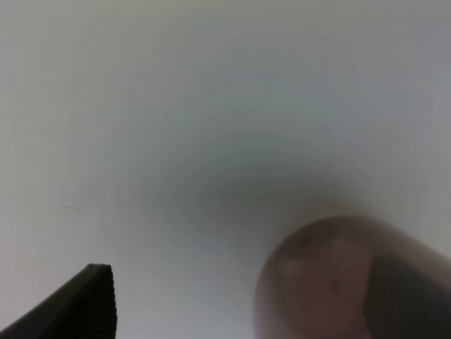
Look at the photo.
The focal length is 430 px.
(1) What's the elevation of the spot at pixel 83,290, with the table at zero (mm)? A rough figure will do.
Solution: 66
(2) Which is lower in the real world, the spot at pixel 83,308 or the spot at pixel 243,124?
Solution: spot at pixel 243,124
